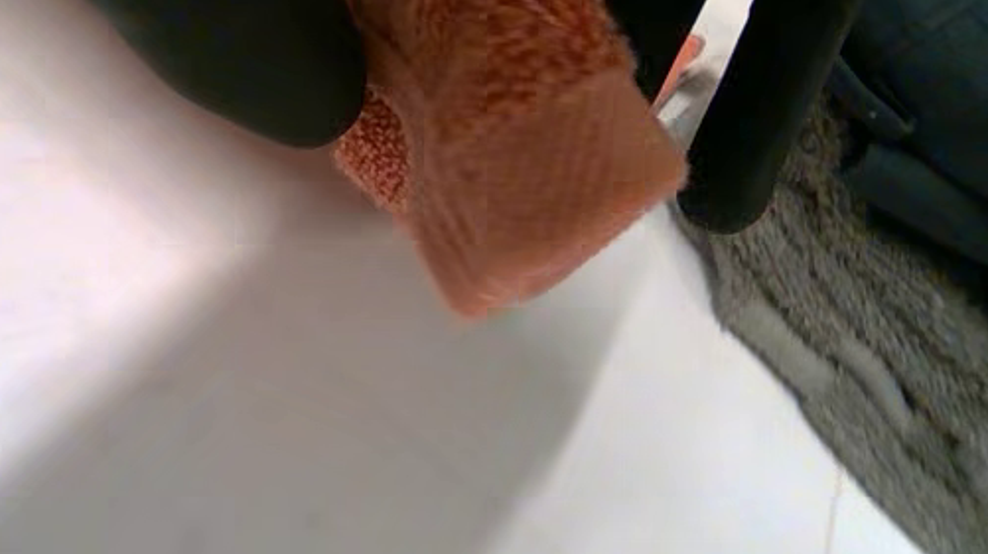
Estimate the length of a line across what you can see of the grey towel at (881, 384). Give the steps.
Real size ≈ 6.1 cm
Opposite edges: (817, 432), (983, 311)
Apparent size = sqrt((983 - 817)^2 + (432 - 311)^2) = 205 px
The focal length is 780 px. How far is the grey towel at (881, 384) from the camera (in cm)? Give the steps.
Depth = focal length * real size / apparent size = 780 * 6.1 / 205 = 23.2 cm
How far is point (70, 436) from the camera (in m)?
0.15
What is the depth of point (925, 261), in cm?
22.5
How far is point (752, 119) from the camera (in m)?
0.13
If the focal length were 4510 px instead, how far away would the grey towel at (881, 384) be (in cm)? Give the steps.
Depth = focal length * real size / apparent size = 4510 * 6.1 / 205 = 134.2 cm
